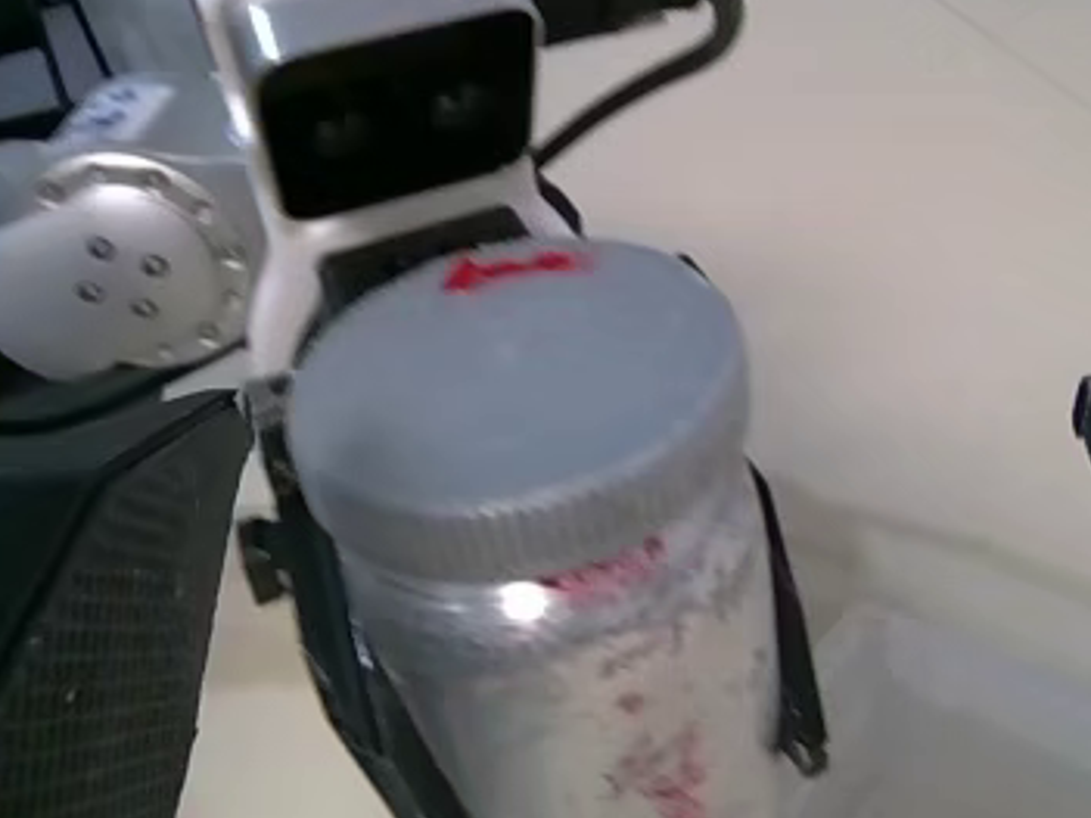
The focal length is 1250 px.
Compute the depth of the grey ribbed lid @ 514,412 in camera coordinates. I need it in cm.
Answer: 13.5 centimetres
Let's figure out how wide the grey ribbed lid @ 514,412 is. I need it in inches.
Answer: 2.0 inches
